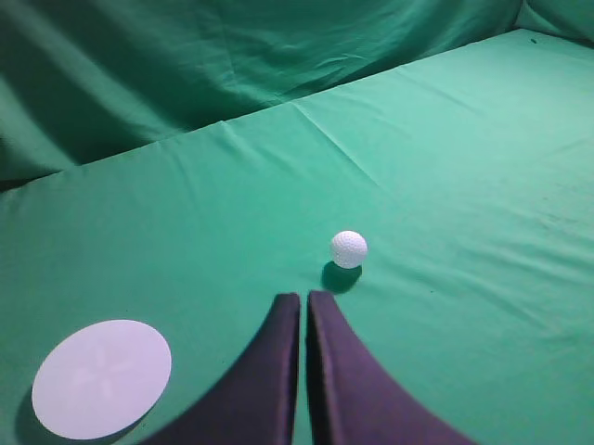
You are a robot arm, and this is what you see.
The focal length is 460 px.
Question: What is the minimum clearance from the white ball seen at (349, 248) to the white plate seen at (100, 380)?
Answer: 18.0 centimetres

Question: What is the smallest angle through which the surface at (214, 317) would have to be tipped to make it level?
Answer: 0 degrees

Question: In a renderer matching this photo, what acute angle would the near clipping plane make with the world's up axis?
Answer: 41 degrees

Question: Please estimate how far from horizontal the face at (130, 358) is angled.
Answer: 6 degrees

